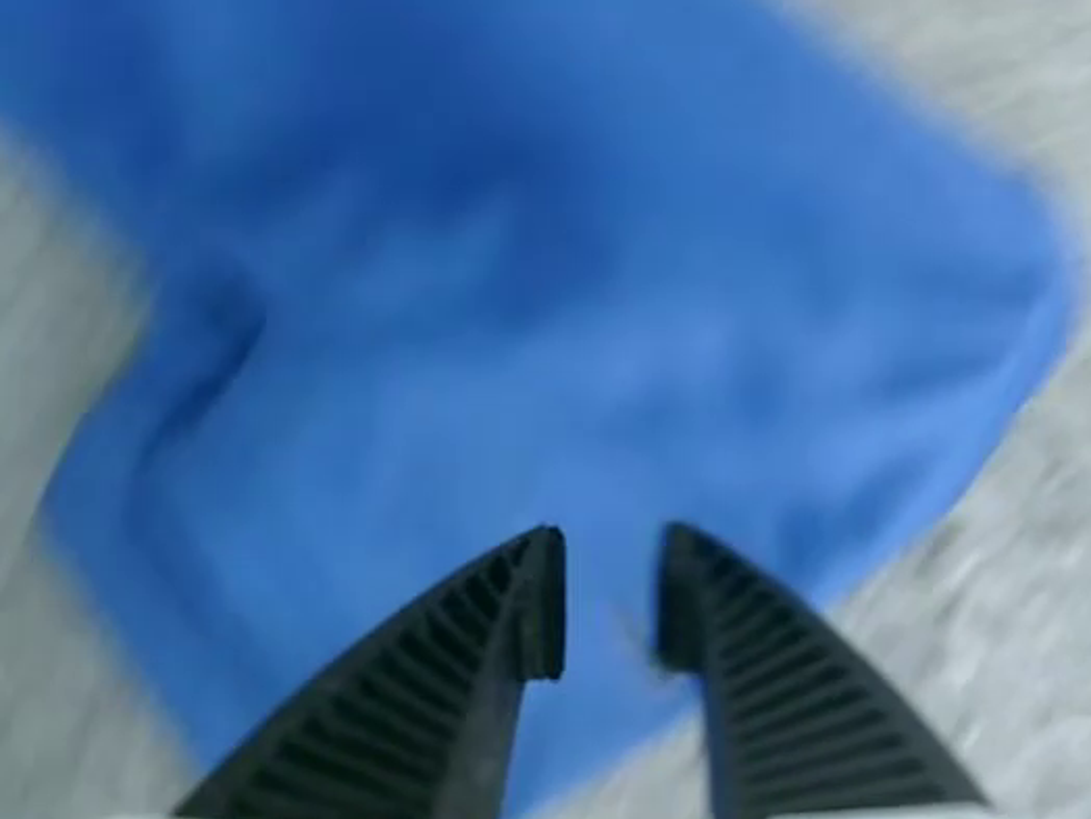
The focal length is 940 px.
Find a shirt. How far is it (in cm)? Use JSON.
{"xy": [521, 255], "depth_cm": 22.4}
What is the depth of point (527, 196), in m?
0.227
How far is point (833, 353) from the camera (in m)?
0.229
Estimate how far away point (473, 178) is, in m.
0.227
